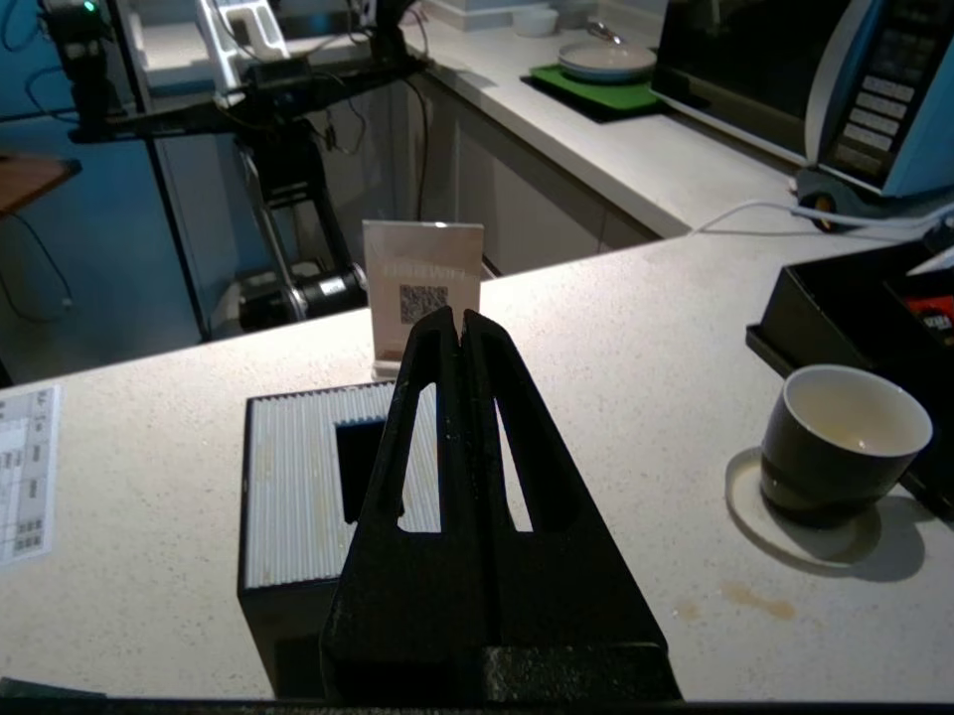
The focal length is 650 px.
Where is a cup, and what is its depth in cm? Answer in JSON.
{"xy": [838, 448], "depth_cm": 41.6}
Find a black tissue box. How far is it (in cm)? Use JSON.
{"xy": [302, 486], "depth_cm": 33.6}
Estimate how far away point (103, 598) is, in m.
0.45
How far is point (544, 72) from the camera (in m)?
1.28
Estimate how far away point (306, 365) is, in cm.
65.0
